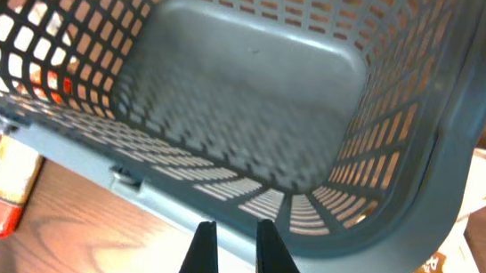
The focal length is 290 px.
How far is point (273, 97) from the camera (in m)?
0.420
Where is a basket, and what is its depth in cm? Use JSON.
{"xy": [278, 100], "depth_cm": 41.7}
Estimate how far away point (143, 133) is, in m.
0.438
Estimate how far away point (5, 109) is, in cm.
19.8
